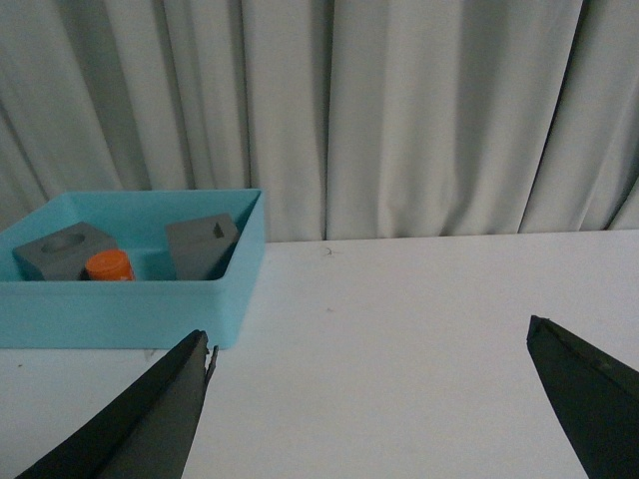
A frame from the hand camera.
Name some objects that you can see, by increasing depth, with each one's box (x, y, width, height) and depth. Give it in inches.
- orange cylinder: [85, 249, 50, 31], 18.6 in
- gray block: [13, 222, 105, 58], 19.0 in
- gray block: [165, 214, 75, 66], 19.3 in
- gray curtain: [0, 0, 639, 240], 21.1 in

